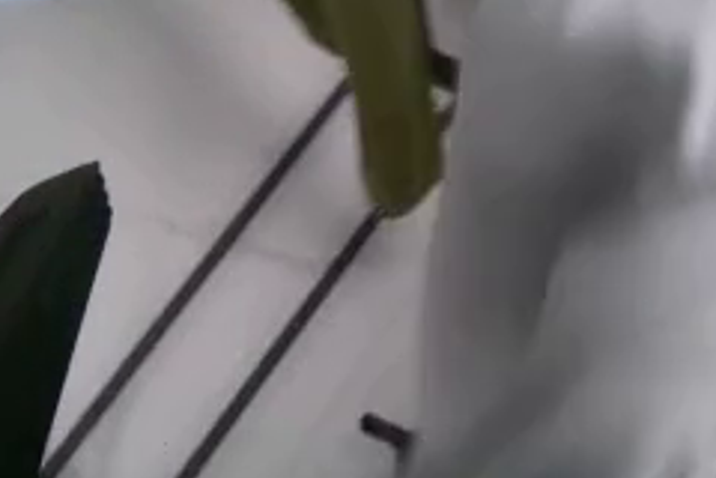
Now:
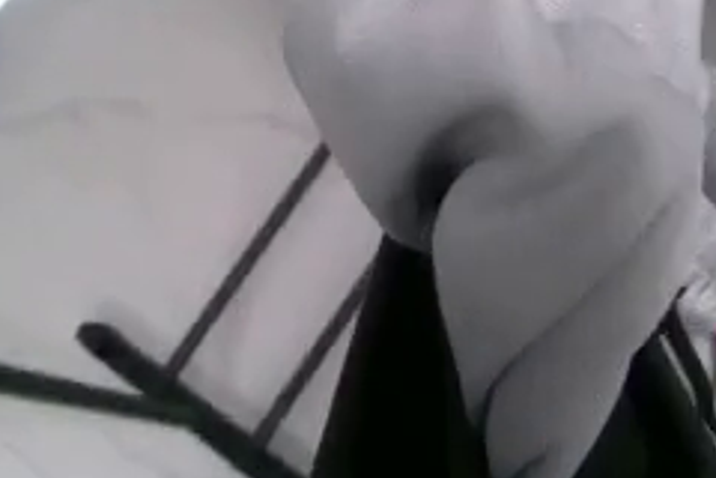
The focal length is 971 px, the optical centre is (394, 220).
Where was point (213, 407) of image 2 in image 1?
out of view
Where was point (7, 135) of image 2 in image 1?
out of view
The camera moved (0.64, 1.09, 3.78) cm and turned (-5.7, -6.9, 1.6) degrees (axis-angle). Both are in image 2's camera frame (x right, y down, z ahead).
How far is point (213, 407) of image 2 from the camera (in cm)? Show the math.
In image 1: out of view, so can't triangulate
Depth by eye ≈ 116.6 cm
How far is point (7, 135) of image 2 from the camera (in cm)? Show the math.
In image 1: out of view, so can't triangulate
Depth by eye ≈ 135.8 cm
